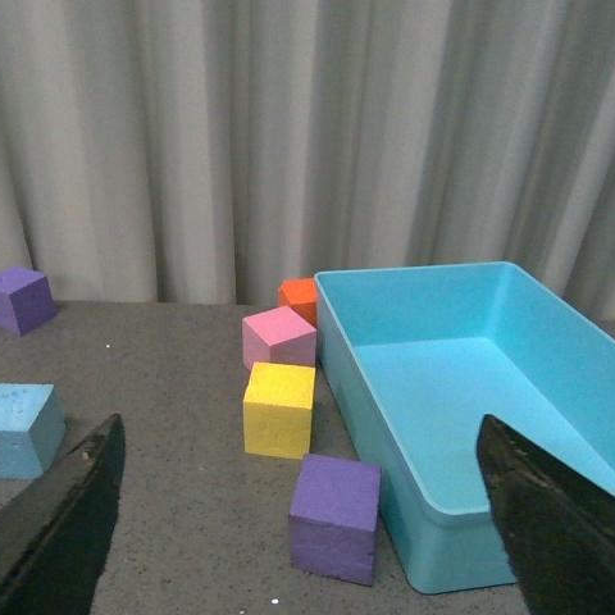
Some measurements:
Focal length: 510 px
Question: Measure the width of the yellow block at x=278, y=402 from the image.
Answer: Approximately 0.057 metres

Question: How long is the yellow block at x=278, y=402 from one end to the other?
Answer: Approximately 0.082 metres

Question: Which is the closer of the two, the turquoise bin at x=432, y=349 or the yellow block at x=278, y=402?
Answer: The yellow block

